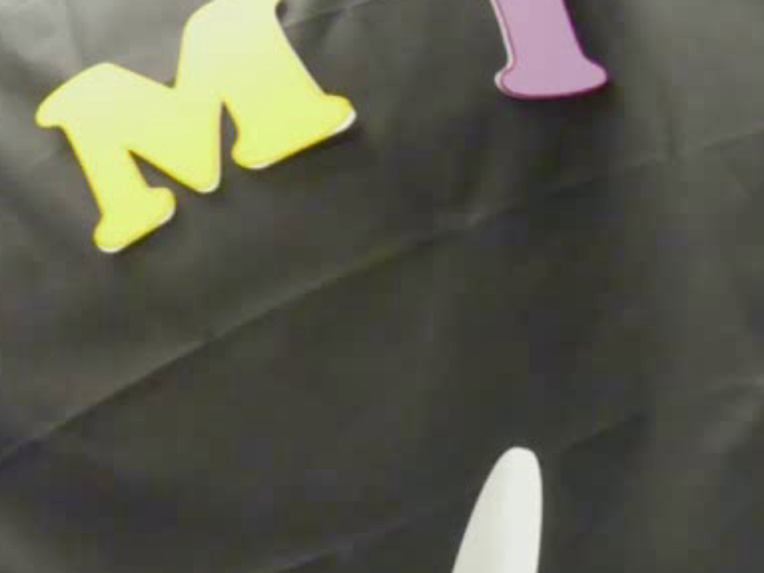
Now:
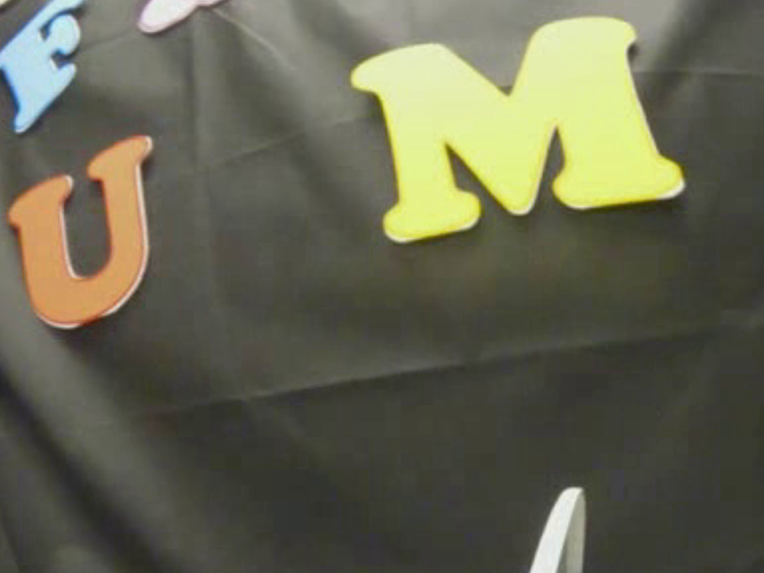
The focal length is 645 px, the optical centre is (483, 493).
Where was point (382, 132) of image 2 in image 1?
[73, 158]
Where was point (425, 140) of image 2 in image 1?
[110, 152]
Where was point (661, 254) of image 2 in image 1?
[358, 184]
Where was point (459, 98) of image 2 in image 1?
[131, 104]
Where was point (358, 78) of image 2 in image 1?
[42, 117]
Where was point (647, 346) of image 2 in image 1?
[368, 275]
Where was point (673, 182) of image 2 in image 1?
[344, 114]
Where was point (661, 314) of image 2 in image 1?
[371, 241]
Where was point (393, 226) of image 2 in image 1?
[104, 239]
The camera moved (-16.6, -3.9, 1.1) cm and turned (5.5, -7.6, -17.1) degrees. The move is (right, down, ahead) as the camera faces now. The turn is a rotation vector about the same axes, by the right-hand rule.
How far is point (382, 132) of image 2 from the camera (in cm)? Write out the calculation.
Same point in image 1: (73, 158)
Lens distortion: too large to triangulate
Depth by eye ≈ 74.0 cm
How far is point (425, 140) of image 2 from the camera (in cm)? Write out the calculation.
Same point in image 1: (110, 152)
Lens distortion: too large to triangulate
Depth by eye ≈ 72.8 cm
